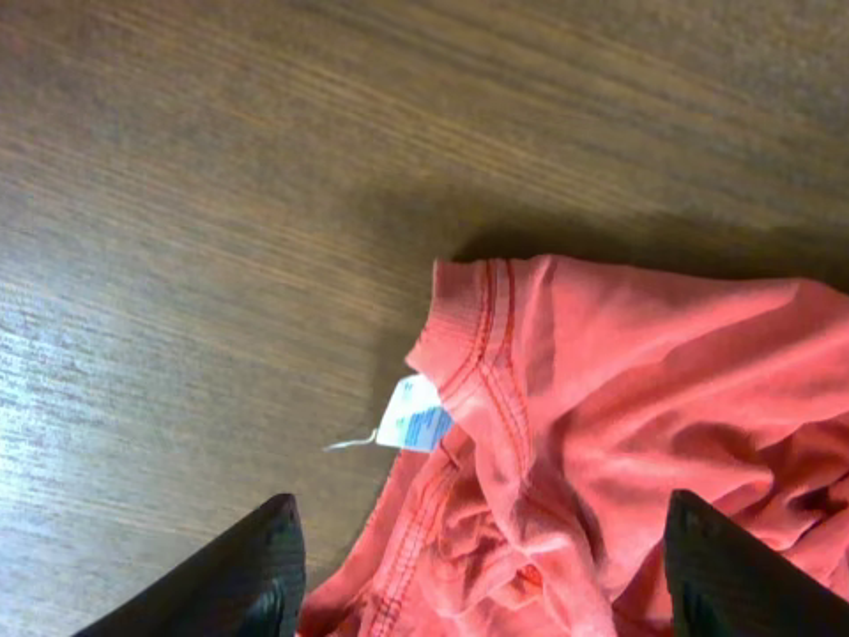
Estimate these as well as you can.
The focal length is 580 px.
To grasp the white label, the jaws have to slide left.
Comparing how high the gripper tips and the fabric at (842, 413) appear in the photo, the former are lower.
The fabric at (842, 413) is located 6.1 inches from the end effector's fingertips.
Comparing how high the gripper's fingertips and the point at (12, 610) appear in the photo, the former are higher.
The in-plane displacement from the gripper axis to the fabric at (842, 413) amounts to 4.8 inches right and 1.6 inches down.
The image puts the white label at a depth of 7.7 inches.
